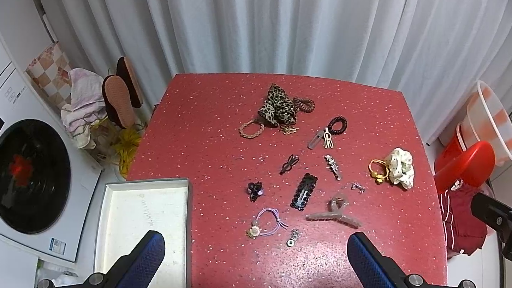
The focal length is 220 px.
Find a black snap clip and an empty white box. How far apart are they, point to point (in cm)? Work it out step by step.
Black snap clip: pixel (304, 192), depth ≈ 42.4 cm
Empty white box: pixel (152, 211), depth ≈ 41.2 cm
Difference across the image ≈ 31.3 cm
Depth difference = 42.4 − 41.2 = 1.2 cm
Straight-line distance = √(difference across the image² + depth difference²) = √(31.3² + 1.2²) = 31.3 cm
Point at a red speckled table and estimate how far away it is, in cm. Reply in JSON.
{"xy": [252, 282], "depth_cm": 34.8}
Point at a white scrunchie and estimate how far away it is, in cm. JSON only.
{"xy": [401, 167], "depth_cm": 39.4}
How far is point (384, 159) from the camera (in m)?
0.46
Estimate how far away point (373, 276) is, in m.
0.08
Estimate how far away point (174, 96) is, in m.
0.59
